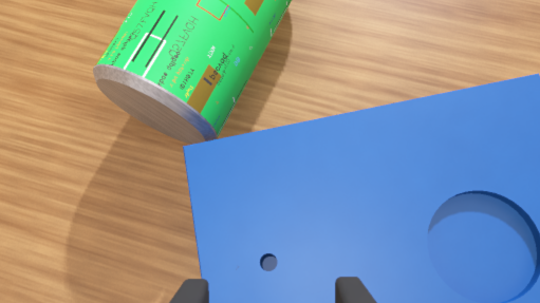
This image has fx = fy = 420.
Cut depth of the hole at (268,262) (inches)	0.5
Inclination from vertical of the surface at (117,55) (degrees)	69
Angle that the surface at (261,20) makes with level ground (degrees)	69
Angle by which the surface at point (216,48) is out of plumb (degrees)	46
